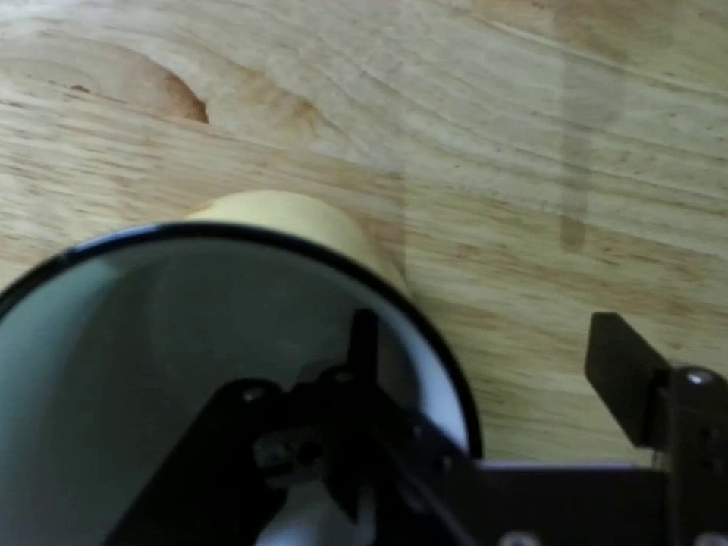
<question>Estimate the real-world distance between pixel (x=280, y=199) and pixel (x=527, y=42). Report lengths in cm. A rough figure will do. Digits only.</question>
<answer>9</answer>
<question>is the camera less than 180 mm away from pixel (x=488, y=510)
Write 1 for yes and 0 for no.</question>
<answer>1</answer>
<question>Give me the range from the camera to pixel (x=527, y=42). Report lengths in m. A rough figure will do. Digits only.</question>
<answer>0.17</answer>
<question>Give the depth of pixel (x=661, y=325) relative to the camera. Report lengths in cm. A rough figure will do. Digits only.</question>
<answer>19</answer>
